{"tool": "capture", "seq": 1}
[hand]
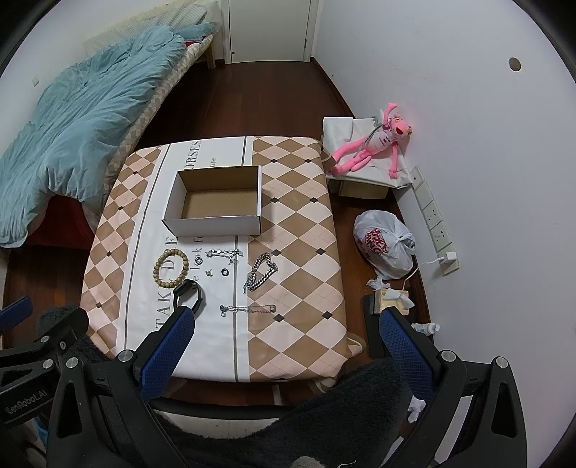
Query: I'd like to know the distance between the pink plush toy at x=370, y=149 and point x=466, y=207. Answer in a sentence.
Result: They're about 49.6 centimetres apart.
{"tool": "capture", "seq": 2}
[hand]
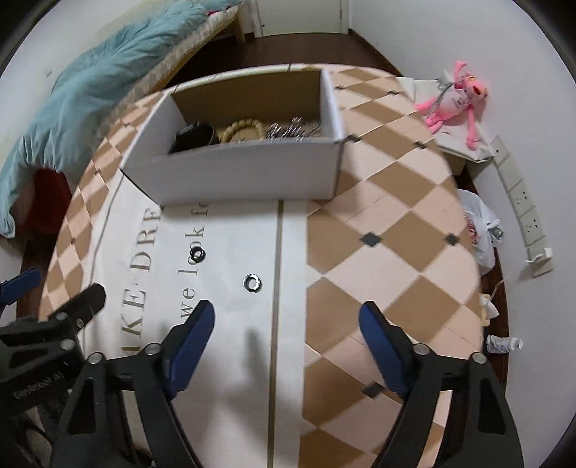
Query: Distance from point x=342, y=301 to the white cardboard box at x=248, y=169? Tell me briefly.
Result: Estimated: 11.9 centimetres.
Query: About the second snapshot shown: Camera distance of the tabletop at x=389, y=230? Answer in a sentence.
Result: The depth is 17.4 centimetres.
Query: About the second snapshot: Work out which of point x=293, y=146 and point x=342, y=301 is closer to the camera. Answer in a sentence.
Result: Point x=293, y=146 is closest.
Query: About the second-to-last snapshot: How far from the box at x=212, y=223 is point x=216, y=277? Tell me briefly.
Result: Straight line: 9.7 centimetres.
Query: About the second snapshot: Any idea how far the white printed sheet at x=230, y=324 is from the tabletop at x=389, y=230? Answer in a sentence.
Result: They're about 14.9 centimetres apart.
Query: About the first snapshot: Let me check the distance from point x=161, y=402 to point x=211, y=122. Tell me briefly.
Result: approx 147.9 centimetres
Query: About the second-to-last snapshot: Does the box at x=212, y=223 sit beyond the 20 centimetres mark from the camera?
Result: Yes.
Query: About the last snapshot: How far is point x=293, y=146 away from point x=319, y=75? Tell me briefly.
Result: Approximately 12.0 centimetres.
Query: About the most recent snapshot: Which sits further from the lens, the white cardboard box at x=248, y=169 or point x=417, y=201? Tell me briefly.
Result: Looks like point x=417, y=201.
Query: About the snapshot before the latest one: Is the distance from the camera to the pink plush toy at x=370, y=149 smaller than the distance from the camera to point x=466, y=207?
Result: No.
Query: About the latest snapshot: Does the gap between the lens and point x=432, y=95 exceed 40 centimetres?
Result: Yes.
